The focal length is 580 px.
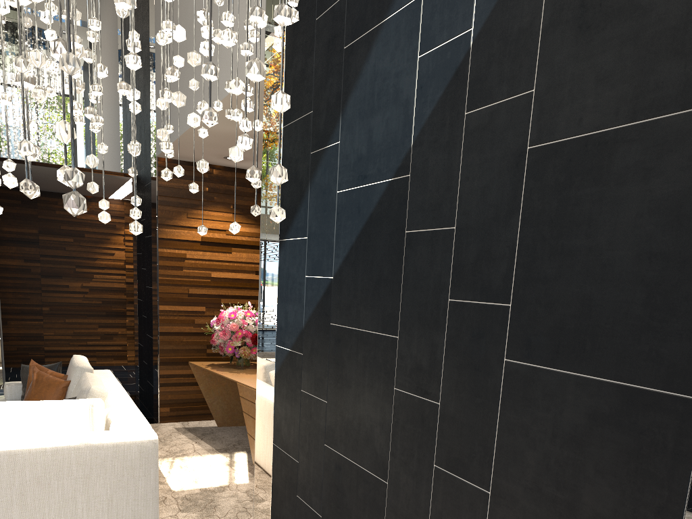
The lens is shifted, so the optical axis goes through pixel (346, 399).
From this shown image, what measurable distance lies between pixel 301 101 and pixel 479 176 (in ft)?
4.71

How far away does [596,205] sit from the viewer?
1.35 meters

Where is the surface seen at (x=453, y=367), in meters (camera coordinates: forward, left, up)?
(1.84, -0.34, 0.10)

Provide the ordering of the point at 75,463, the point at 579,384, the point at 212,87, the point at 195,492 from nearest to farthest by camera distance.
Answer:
1. the point at 579,384
2. the point at 75,463
3. the point at 212,87
4. the point at 195,492

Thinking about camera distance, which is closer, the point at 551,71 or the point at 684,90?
the point at 684,90

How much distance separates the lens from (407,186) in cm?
201

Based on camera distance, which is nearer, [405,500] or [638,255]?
[638,255]

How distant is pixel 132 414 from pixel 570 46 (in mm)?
3437

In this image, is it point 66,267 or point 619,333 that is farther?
point 66,267

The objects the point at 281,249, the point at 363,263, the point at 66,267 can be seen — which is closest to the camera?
the point at 363,263

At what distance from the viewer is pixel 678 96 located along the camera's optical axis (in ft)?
3.83

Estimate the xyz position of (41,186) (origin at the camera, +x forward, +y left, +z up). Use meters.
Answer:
(8.71, 4.55, 3.18)

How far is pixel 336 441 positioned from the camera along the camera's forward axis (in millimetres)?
2593

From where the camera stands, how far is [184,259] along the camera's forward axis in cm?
625

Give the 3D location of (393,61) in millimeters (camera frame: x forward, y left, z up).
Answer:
(2057, -168, 1195)

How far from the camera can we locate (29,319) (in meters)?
9.45

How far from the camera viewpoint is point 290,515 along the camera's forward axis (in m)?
3.12

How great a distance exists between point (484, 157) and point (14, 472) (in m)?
2.92

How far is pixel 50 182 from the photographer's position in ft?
26.8

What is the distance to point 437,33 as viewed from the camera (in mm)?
1833

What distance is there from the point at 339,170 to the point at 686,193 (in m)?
1.57

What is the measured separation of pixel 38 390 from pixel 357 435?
357 centimetres

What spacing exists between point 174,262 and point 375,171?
4465 mm
